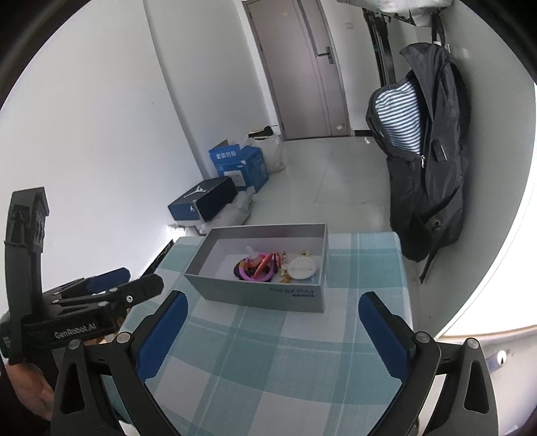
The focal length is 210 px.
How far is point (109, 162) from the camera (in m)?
0.738
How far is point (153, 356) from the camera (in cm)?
6.2
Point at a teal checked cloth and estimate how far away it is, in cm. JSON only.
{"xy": [239, 371], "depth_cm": 20.3}
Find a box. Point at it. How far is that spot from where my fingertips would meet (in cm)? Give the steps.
Where the fingertips would meet: pixel (276, 289), depth ≈ 12.9 cm
Box: pixel (304, 297), depth ≈ 22.0 cm
Forward = object depth - fingertip depth = 22.0 - 12.9 = 9.1 cm
Right of the fingertips ≈ 3.2 cm
Down from the fingertips ≈ 3.5 cm
Distance = √(forward² + right² + down²) = √(9.1² + 3.2² + 3.5²) = 10.3 cm
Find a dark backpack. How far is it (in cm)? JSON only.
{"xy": [418, 118], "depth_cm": 27.3}
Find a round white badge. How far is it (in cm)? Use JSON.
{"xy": [302, 267], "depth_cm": 28.5}
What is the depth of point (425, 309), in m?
0.481
